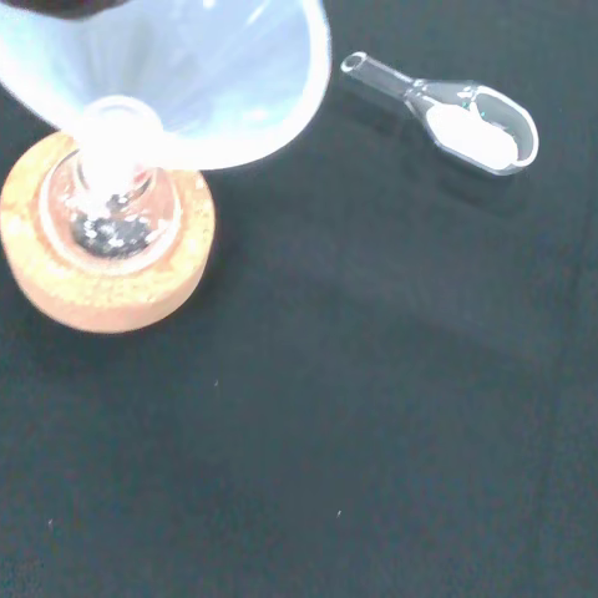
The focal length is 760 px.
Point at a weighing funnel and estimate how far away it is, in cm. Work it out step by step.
Location: (469, 121)
Edge pixels: (345, 58), (535, 154)
Size in the image = sqrt((535 - 345)^2 + (154 - 58)^2) = 213 px
True size: about 10.9 cm
Distance from the camera = focal length * true size / size in the image = 760 * 10.9 / 213 = 38.9 cm
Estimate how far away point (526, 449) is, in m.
0.35
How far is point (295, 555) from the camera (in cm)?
30.5
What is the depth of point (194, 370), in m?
0.32
